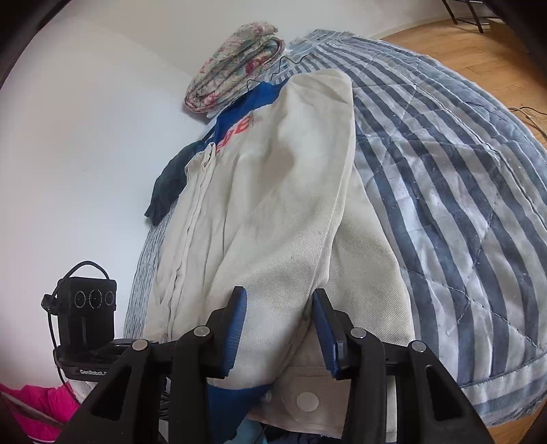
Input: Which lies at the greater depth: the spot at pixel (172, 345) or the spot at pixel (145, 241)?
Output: the spot at pixel (145, 241)
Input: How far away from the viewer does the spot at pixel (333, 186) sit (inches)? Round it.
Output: about 6 inches
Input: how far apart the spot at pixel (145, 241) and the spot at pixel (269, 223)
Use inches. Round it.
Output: about 32 inches
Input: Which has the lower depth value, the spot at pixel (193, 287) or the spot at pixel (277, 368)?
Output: the spot at pixel (277, 368)
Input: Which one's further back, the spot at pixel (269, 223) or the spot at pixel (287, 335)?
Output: the spot at pixel (269, 223)
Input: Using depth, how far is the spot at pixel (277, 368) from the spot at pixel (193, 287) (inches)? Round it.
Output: about 7 inches
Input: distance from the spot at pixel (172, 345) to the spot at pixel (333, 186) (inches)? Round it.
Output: about 6 inches
